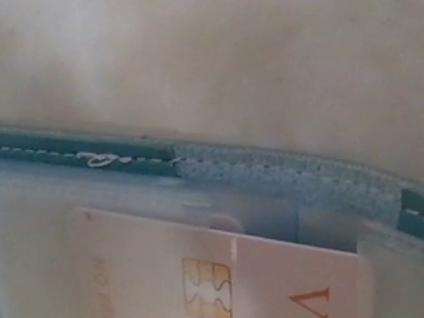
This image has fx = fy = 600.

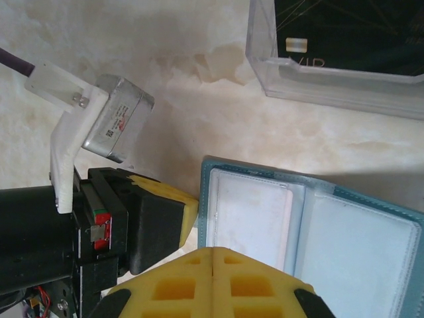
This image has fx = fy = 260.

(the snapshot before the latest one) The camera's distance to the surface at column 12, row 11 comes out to 112 mm.
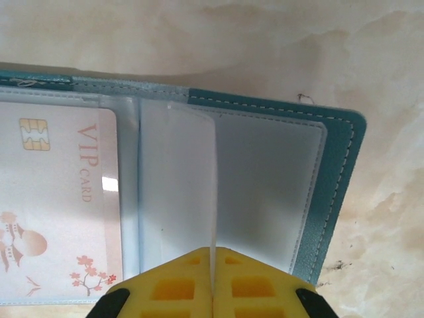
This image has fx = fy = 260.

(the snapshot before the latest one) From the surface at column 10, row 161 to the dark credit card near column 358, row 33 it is 422 mm.
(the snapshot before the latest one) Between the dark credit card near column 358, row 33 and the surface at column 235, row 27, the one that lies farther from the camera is the surface at column 235, row 27.
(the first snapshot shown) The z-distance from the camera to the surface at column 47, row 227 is 114 mm.
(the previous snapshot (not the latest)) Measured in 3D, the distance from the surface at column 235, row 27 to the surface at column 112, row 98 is 103 mm.
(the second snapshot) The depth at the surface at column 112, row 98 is 128 mm.
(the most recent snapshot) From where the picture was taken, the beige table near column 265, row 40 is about 98 mm away.
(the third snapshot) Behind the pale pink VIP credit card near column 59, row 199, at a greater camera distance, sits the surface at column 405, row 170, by 31 mm.
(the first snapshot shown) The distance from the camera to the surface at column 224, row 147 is 100 mm.
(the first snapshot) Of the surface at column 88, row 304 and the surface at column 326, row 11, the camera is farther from the surface at column 88, row 304.
